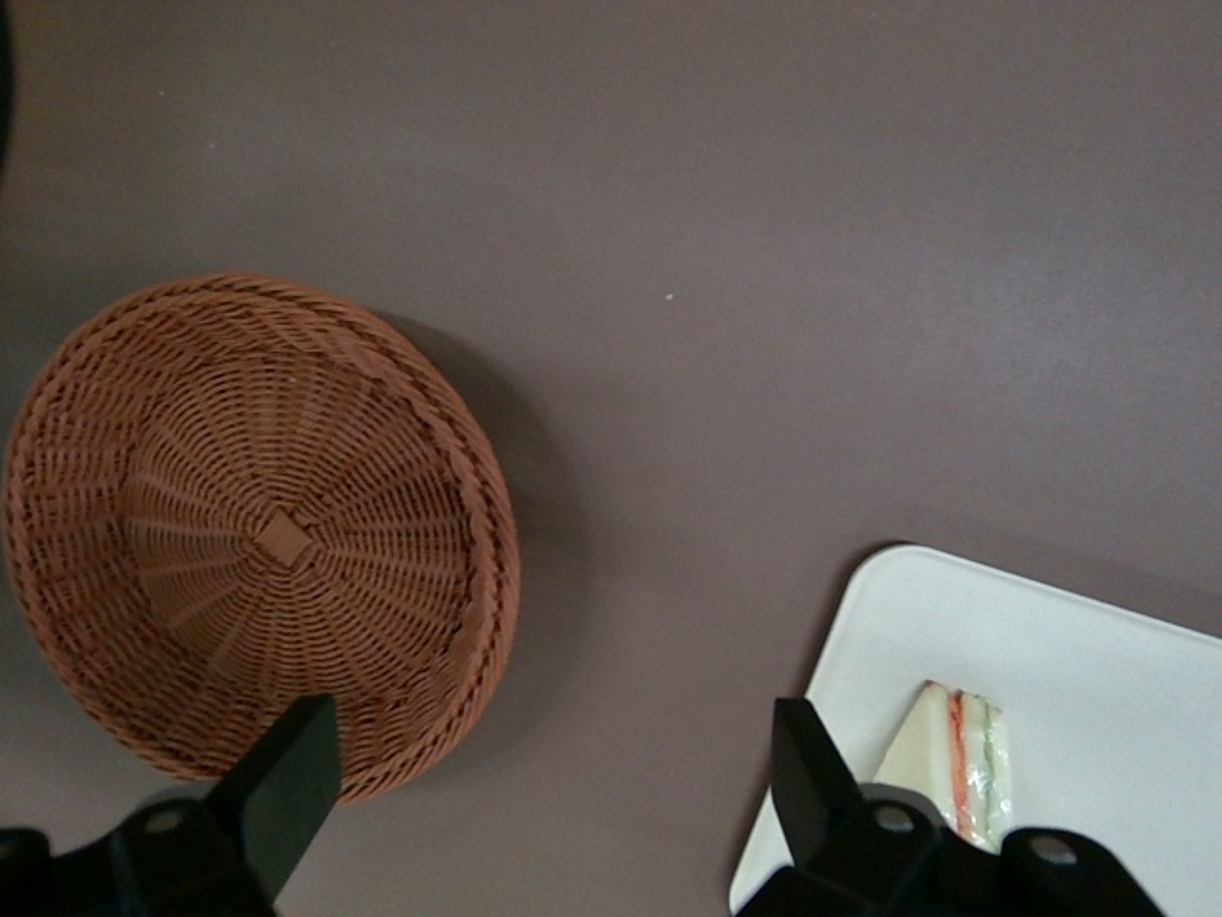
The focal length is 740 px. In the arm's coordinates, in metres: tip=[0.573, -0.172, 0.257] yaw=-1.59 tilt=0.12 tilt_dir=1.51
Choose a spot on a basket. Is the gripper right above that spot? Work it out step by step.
Basket: pixel (256, 501)
Where the gripper would land: (647, 490)
Gap right in the image: about -0.222 m
Gap up in the image: about -0.006 m
Image right, in the arm's axes = (cos(yaw), sin(yaw)) = (cos(-1.59), sin(-1.59)) = (-0.019, -1.000)
Image up, in the arm's axes = (-sin(yaw), cos(yaw)) = (1.000, -0.019)
Move = gap right * image right + gap up * image up = -0.222 * (-0.019, -1.000) + (-0.006) * (1.000, -0.019) = (-0.002, 0.222) m
New position = tip + move = (0.573, -0.172) + (-0.002, 0.222) = (0.571, 0.050) m
Distance to move = sqrt((-0.002)^2 + 0.222^2) = 0.222 m
Lined up (within 0.02 m)? 0.222 >= 0.02, so no
